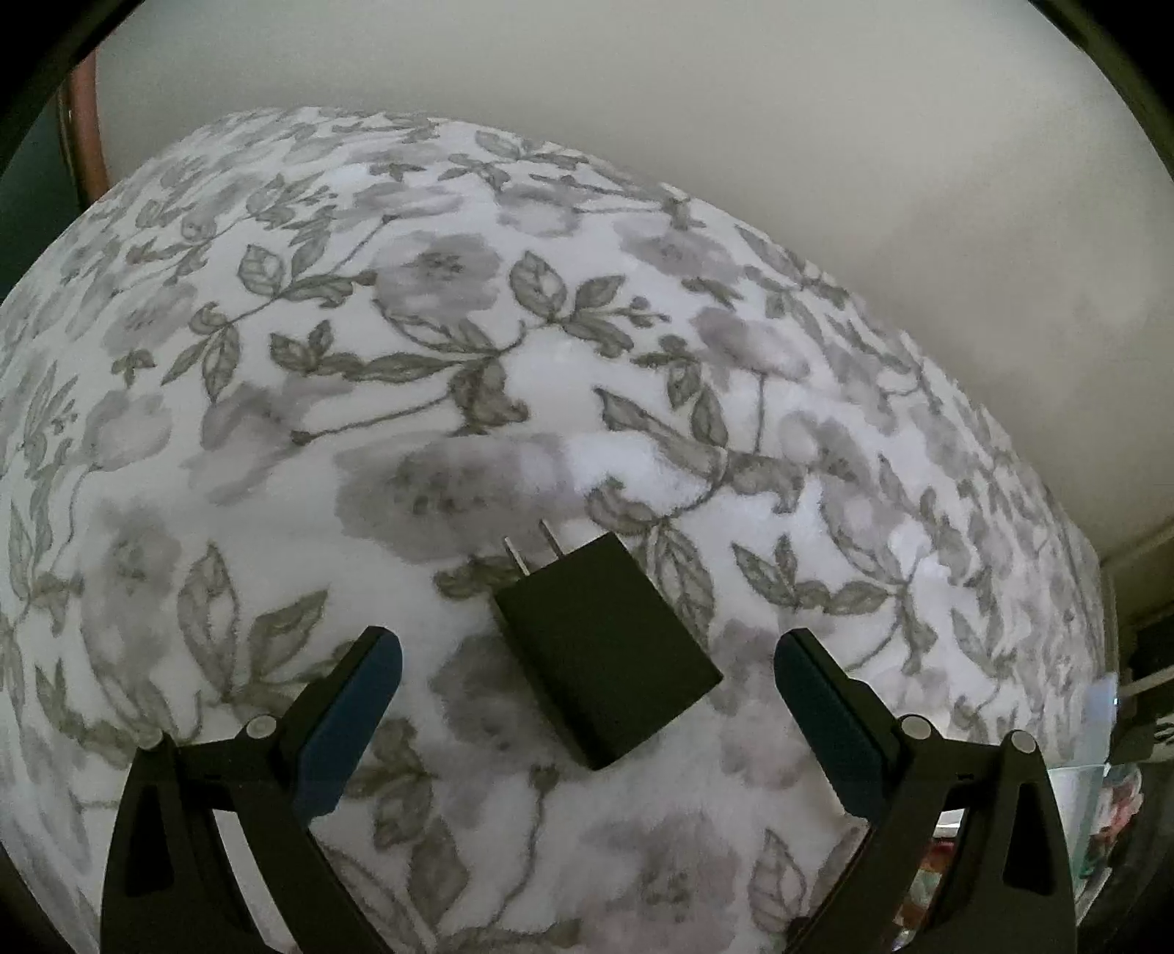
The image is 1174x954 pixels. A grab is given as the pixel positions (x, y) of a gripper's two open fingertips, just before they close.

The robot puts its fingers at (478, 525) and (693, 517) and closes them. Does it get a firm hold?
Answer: No

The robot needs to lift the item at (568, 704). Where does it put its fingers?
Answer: [[497, 706], [674, 597]]

